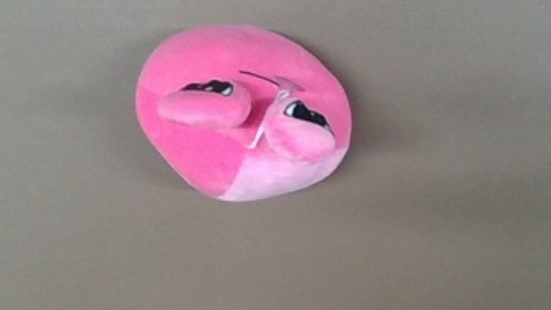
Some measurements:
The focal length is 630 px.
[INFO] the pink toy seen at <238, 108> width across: 184 millimeters
